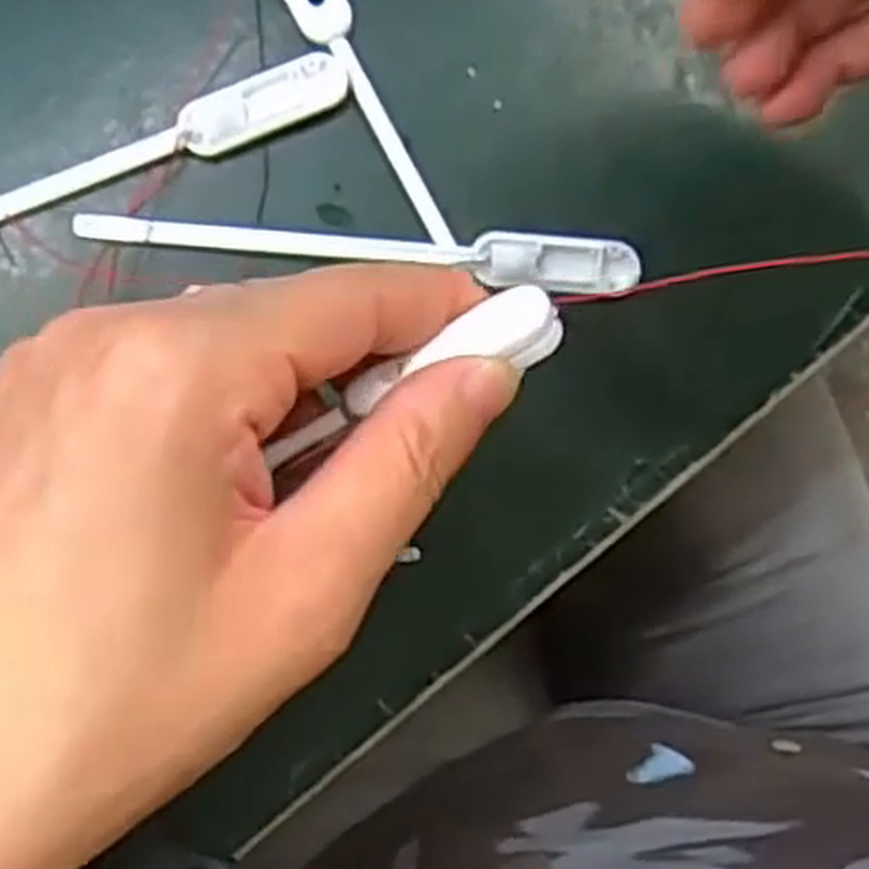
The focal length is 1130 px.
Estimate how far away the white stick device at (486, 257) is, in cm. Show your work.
Edge pixels: (72, 225), (644, 272)
Real size ≈ 15.1 cm
Apparent size = sqrt((644 - 72)^2 + (272 - 225)^2) = 574 px
Depth = focal length * real size / apparent size = 1130 * 15.1 / 574 = 29.7 cm
